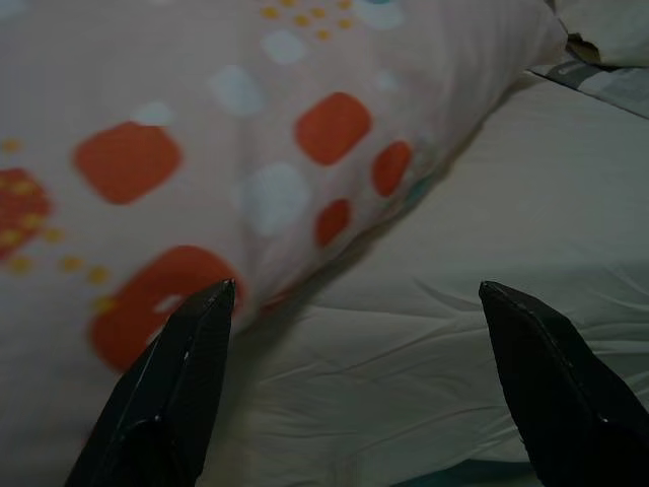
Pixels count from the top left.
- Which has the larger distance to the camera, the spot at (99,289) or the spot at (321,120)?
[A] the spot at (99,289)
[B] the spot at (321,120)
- B
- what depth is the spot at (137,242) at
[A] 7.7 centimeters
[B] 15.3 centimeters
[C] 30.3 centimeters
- B
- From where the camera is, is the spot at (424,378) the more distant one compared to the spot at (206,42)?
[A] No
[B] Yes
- B
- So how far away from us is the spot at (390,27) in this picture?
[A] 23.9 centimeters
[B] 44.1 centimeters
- A
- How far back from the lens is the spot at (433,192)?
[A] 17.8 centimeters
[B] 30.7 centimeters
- B
